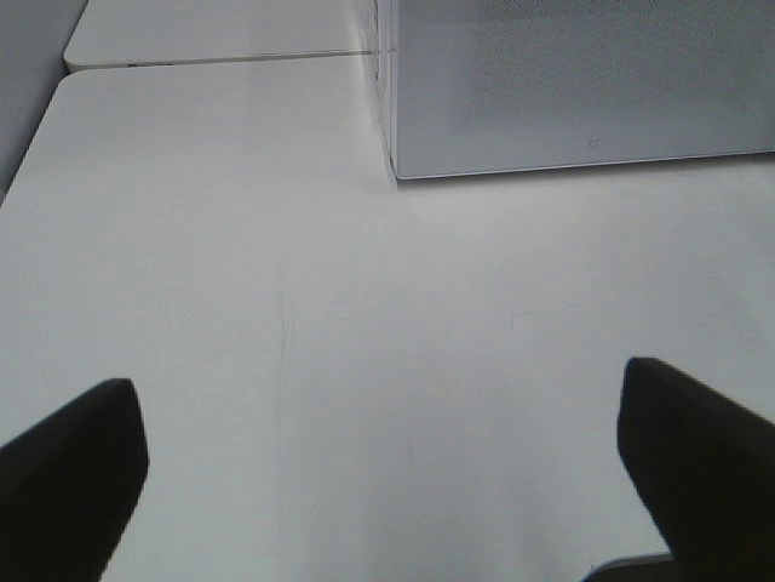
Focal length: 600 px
How far apart are the fingertips and the microwave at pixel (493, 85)?
40.0 cm

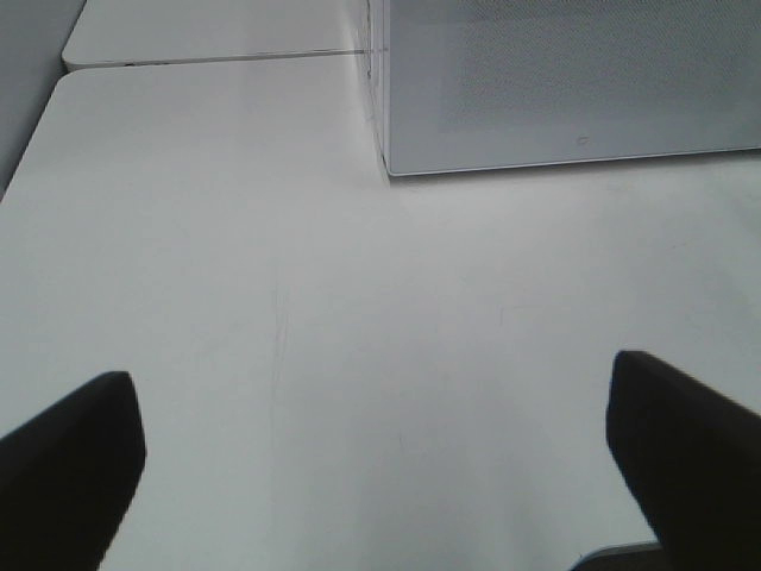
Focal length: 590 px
How far apart are the fingertips and the microwave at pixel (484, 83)?
40.0 cm

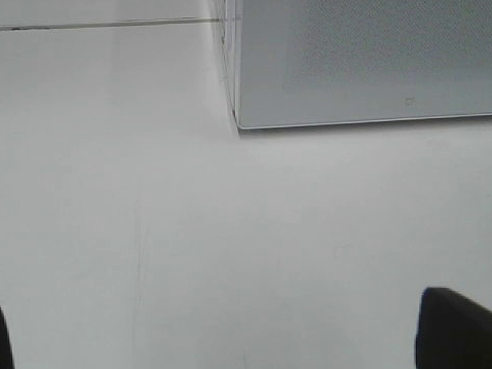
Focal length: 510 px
How far apart are the fingertips and the microwave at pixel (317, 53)?
40.0 cm

